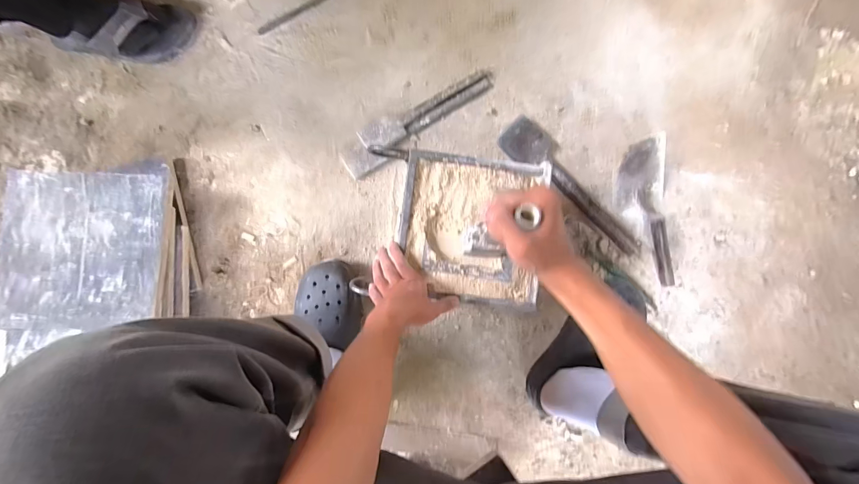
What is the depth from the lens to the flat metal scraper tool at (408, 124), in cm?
71.2
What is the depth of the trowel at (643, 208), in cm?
68.8
